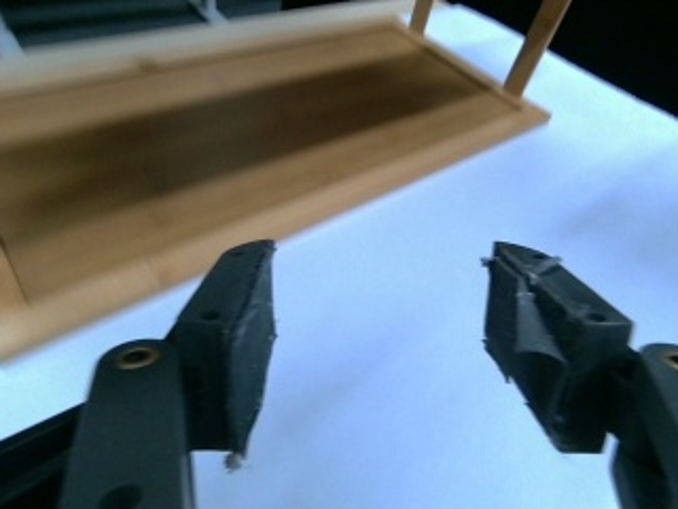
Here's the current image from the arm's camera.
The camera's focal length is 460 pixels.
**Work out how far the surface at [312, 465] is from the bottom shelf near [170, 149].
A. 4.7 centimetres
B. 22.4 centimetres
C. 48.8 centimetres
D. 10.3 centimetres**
B. 22.4 centimetres

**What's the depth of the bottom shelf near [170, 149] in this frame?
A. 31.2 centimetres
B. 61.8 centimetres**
A. 31.2 centimetres

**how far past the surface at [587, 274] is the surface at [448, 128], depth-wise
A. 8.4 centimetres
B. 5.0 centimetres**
A. 8.4 centimetres

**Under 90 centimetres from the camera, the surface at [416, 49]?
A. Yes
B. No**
A. Yes

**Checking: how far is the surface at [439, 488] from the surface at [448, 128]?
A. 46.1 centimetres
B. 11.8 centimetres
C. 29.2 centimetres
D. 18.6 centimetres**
C. 29.2 centimetres

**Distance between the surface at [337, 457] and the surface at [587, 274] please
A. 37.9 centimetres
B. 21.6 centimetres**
B. 21.6 centimetres

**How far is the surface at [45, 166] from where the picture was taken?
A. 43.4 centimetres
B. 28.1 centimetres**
B. 28.1 centimetres

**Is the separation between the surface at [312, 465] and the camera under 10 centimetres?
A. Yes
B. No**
B. No

